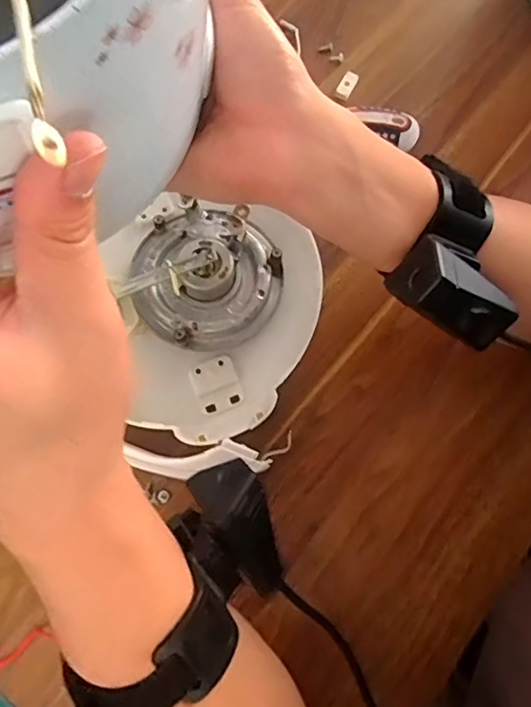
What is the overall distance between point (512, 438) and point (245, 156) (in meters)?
0.28

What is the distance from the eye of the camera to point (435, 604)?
37.6 cm

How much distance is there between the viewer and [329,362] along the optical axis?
15.88 inches

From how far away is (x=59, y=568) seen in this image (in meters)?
0.20

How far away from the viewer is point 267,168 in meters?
0.24

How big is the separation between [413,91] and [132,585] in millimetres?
434

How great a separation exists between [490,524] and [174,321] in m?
0.26

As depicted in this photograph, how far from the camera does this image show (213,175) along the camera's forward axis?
247 mm

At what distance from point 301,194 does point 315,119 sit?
1.38 inches

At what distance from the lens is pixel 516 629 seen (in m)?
0.29

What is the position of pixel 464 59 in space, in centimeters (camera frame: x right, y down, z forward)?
(17.9, -26.4, 45.3)

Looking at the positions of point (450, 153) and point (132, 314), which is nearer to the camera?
point (132, 314)

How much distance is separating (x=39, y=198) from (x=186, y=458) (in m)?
0.25

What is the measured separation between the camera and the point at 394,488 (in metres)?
0.39

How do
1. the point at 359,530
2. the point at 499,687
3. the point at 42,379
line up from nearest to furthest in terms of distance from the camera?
1. the point at 42,379
2. the point at 499,687
3. the point at 359,530

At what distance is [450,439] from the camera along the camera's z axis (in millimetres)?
395

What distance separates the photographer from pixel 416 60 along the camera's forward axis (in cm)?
44.9

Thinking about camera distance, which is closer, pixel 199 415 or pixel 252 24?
pixel 252 24

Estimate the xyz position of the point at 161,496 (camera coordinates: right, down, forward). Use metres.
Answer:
(-0.070, 0.094, 0.384)

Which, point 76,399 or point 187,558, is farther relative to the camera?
point 187,558

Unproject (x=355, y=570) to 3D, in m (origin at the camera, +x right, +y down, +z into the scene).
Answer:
(0.059, 0.141, 0.380)

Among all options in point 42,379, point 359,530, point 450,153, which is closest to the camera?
point 42,379

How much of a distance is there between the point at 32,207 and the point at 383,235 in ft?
0.59
